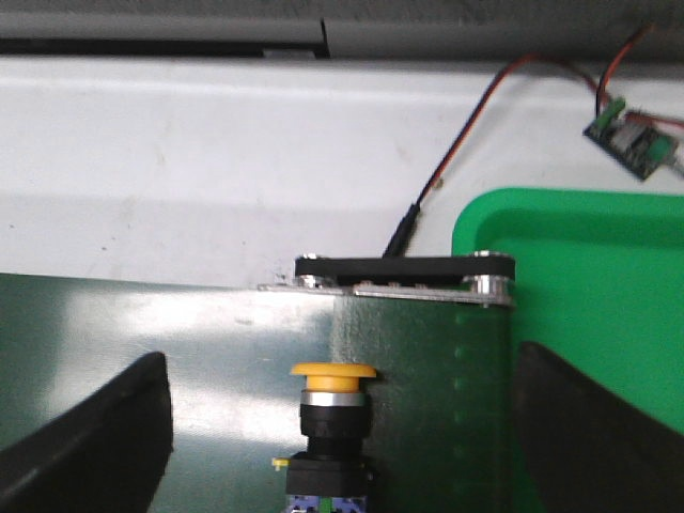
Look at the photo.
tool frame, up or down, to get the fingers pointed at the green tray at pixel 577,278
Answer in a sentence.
For pointing at the green tray at pixel 577,278, the required vertical shift in the end effector's frame is down.
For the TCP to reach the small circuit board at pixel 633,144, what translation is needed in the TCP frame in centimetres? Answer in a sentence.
The small circuit board at pixel 633,144 is 18.3 centimetres right, 1.1 centimetres up and 24.3 centimetres forward.
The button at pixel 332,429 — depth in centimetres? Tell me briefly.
Maybe 22.5 centimetres.
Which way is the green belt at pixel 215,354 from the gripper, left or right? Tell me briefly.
Confirmed: left.
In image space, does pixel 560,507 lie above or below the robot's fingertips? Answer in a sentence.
Pixel 560,507 appears below the robot's fingertips in the image.
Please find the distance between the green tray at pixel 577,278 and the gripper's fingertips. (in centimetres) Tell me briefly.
Approximately 24.9 centimetres.
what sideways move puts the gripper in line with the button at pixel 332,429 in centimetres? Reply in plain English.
0.6 centimetres left to line up with the button at pixel 332,429.
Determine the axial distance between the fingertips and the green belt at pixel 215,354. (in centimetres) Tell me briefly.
Something like 12.5 centimetres.
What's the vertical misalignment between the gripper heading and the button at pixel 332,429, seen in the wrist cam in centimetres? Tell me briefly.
8.2 centimetres down relative to the gripper axis.
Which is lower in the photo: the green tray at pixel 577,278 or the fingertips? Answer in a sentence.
In the photo, the fingertips appear lower than the green tray at pixel 577,278.
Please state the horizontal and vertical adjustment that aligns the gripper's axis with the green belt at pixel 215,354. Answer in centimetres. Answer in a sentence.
The in-plane displacement from the gripper axis to the green belt at pixel 215,354 amounts to 6.4 centimetres left and 7.1 centimetres down.
